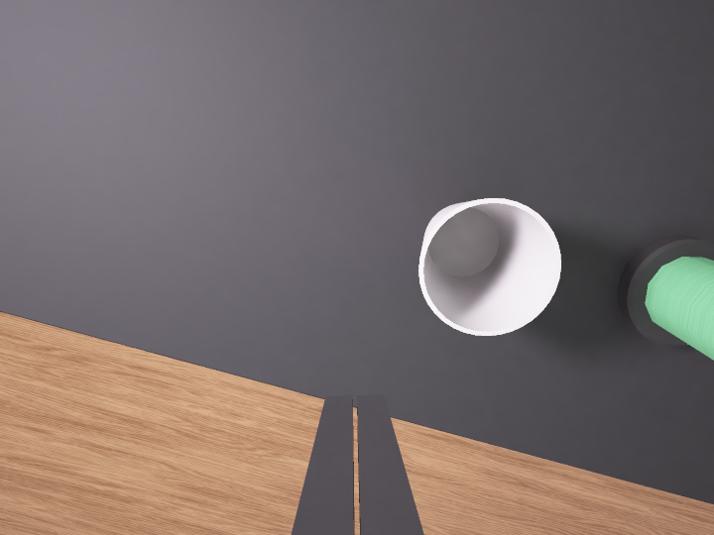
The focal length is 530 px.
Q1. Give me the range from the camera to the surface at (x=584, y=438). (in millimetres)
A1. 471 mm

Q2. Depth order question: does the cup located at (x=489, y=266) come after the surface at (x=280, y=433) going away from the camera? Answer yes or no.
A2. no

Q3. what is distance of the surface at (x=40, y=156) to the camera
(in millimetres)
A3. 421 mm

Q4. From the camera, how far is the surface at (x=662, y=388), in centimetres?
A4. 45.8 cm

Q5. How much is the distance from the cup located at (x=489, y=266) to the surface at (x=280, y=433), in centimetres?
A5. 90.8 cm

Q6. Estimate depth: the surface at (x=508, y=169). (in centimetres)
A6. 41.8 cm

